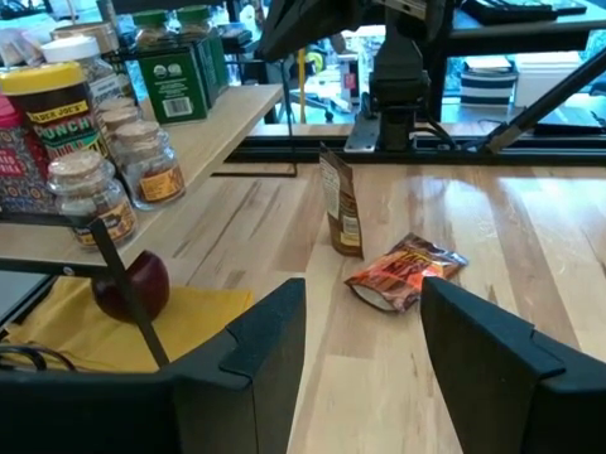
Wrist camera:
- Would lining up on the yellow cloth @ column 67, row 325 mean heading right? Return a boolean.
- False
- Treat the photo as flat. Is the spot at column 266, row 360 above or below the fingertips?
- Below
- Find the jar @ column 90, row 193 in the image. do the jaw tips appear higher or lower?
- Lower
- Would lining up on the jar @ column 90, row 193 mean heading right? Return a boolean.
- False
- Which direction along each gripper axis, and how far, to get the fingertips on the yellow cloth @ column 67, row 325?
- 0.263 m to the left, then 0.172 m down, then 0.252 m forward
